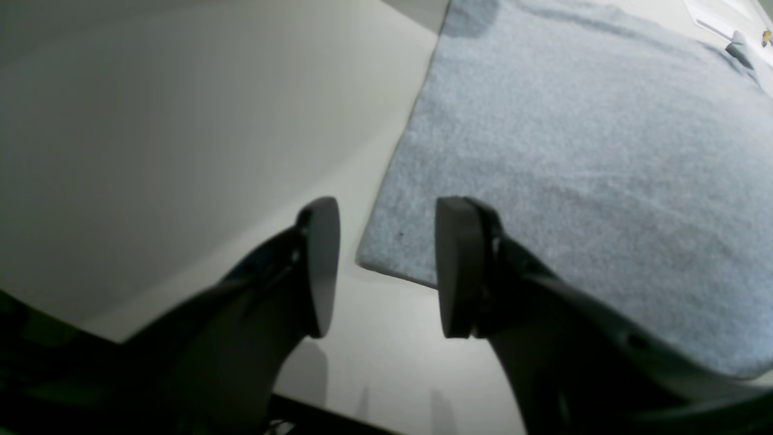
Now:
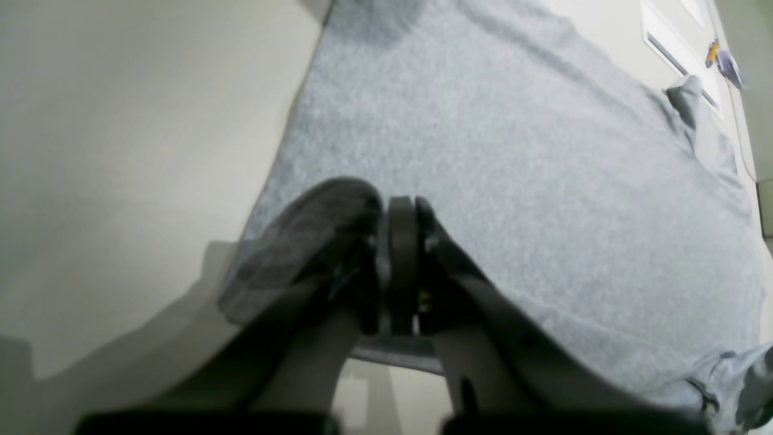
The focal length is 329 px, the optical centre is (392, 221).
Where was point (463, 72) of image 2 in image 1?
[533, 38]
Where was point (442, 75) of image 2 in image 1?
[518, 40]
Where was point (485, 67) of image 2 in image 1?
[549, 35]
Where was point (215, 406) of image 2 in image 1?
on the gripper
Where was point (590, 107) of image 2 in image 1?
[649, 52]
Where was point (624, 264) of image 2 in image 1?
[715, 147]
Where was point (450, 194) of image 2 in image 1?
[536, 94]
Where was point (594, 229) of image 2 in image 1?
[673, 122]
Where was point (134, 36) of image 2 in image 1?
[354, 34]
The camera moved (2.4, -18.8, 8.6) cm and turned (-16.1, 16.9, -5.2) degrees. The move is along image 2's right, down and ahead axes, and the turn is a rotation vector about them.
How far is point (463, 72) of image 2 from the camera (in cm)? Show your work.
In image 1: (533, 38)
Lens distortion: small
With the camera's turn undone = (533, 38) rotated by (16.1, -16.9, 5.2) degrees = (467, -70)
Shift in y = -70 - 72 = -142 px
Pixels from centre = -70 - 221 = -291 px
Depth = (focal length × move down - pixels from centre × move ahead) / shift = (329 × (-18.8) - (-291) × 8.6) / (-142) = (-6185.2 - (-2502.6)) / (-142) = -3682.6 / (-142) = 25.9 cm
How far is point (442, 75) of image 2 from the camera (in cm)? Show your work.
In image 1: (518, 40)
Lens distortion: small
With the camera's turn undone = (518, 40) rotated by (16.1, -16.9, 5.2) degrees = (452, -73)
Shift in y = -73 - 75 = -148 px
Pixels from centre = -73 - 221 = -294 px
Depth = (focal length × move down - pixels from centre × move ahead) / shift = (329 × (-18.8) - (-294) × 8.6) / (-148) = (-6185.2 - (-2528.4)) / (-148) = -3656.8 / (-148) = 24.7 cm
